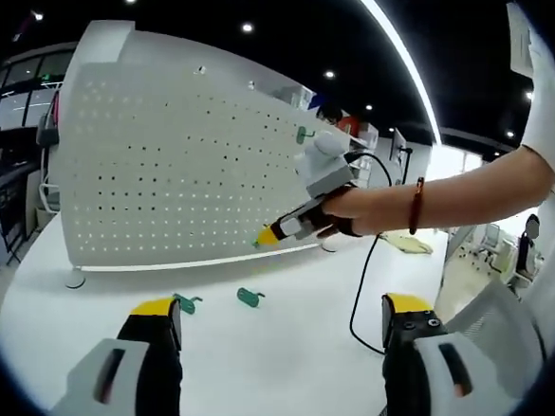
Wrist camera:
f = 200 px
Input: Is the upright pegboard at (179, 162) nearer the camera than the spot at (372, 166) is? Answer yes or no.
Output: Yes.
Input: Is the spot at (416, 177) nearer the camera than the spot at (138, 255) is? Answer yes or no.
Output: No.
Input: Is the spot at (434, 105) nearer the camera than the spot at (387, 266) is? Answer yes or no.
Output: No.
